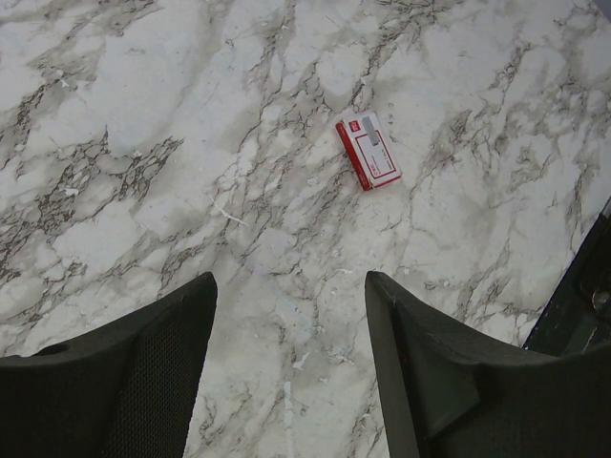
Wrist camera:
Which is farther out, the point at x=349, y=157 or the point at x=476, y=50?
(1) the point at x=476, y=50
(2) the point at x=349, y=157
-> (1)
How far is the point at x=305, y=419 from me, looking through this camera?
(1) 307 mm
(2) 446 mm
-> (1)
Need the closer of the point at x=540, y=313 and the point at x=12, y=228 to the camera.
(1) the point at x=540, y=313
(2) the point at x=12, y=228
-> (2)
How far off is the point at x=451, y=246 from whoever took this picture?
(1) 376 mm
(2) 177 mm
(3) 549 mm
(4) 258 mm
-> (1)
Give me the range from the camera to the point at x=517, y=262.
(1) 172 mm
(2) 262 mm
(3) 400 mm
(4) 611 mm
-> (3)
